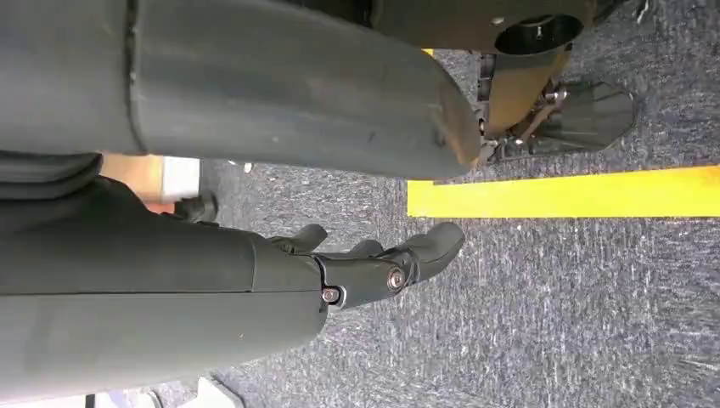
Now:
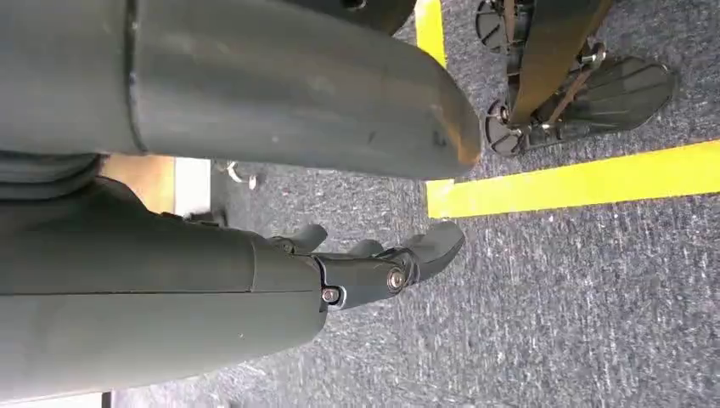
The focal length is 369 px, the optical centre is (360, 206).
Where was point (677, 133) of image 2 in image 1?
[637, 158]
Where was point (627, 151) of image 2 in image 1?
[591, 171]
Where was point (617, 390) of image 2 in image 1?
[563, 387]
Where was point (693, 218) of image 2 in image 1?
[642, 238]
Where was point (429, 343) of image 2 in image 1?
[400, 333]
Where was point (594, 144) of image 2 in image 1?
[563, 160]
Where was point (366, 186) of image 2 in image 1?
[350, 179]
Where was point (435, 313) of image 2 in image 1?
[408, 305]
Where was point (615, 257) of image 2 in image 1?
[572, 267]
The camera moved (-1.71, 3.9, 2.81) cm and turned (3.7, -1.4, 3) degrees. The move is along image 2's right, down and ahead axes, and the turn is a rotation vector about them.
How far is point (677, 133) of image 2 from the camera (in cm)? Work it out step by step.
In image 1: (637, 158)
Lens distortion: small
Without the rotation = (637, 158) rotated by (-3.7, 1.4, -3) degrees = (647, 167)
Parallax in y = 167 - 133 = 34 px
Pixels from centre = 167 - 206 = -39 px
Depth = (focal length * move down - pixels from centre * move ahead) / parallax = (369 * 3.9 - (-39) * 2.81) / 34 = (1439.1 - (-109.59)) / 34 = 1548.69 / 34 = 45.5 cm
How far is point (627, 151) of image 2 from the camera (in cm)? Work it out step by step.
In image 1: (591, 171)
Lens distortion: small
Without the rotation = (591, 171) rotated by (-3.7, 1.4, -3) degrees = (601, 182)
Parallax in y = 182 - 151 = 31 px
Pixels from centre = 182 - 206 = -24 px
Depth = (focal length * move down - pixels from centre * move ahead) / parallax = (369 * 3.9 - (-24) * 2.81) / 31 = (1439.1 - (-67.44)) / 31 = 1506.54 / 31 = 48.6 cm
